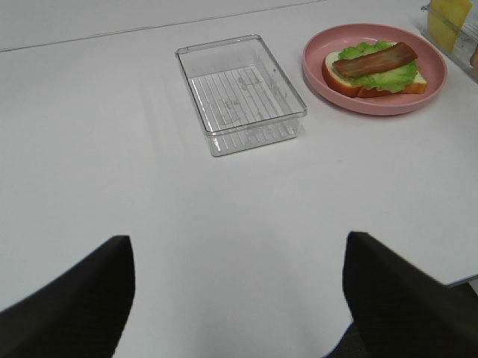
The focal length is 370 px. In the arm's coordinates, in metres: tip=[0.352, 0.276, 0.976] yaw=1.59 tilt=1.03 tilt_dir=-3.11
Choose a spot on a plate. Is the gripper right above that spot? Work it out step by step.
Plate: pixel (374, 106)
Where the gripper would land: below the image
Gap right in the image ≈ 0.187 m
Gap up in the image ≈ 0.320 m
Image right, in the arm's axes = (cos(yaw), sin(yaw)) = (cos(1.59), sin(1.59)) = (-0.019, 1.000)
Image up, in the arm's axes = (-sin(yaw), cos(yaw)) = (-1.000, -0.019)
Move = gap right × image right + gap up × image up = 0.187 × (-0.019, 1.000) + 0.320 × (-1.000, -0.019) = (-0.324, 0.181) m
Target = tip + move = (0.352, 0.276) + (-0.324, 0.181) = (0.028, 0.457) m
Distance to move = √((-0.324)² + 0.181²) = 0.371 m
Lined up (within 0.02 m)? 0.371 ≥ 0.02, so no
